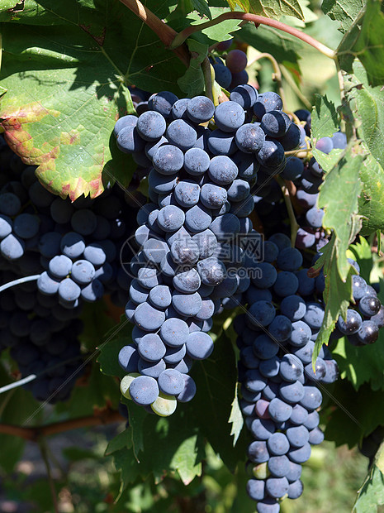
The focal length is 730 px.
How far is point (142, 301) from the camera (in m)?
0.46
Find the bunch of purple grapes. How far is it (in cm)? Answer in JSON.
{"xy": [192, 227], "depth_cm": 45.7}
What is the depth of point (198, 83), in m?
0.47
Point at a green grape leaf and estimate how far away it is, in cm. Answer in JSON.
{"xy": [339, 239], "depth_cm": 41.2}
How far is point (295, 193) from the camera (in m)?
0.55
